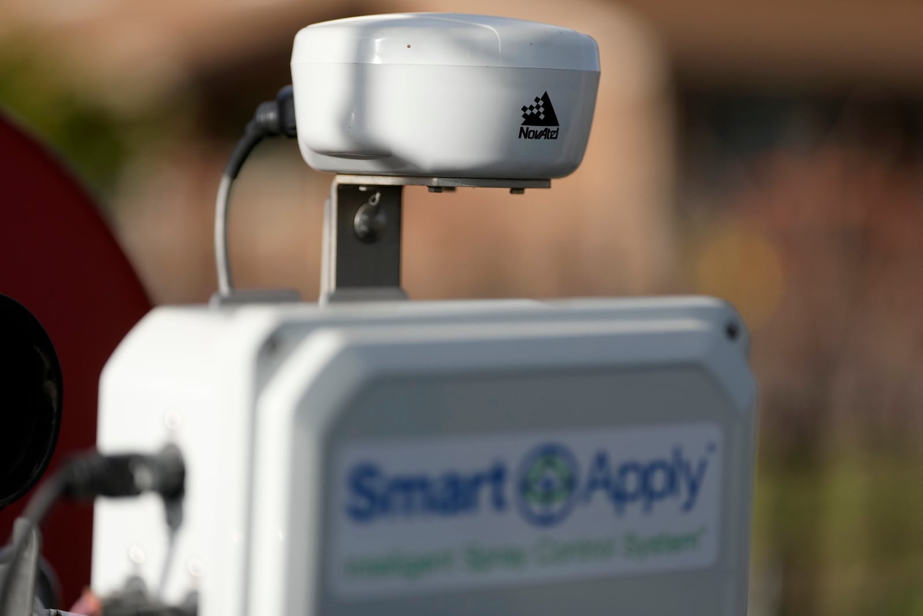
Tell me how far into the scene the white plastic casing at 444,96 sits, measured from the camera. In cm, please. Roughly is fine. It's 105 cm away.
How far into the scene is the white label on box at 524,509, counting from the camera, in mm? Its depth is about 976 mm.
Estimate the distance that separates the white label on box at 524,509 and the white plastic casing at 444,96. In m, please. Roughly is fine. Best guess: 0.22 m.
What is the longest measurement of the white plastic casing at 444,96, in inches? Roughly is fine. Estimated 6 in.
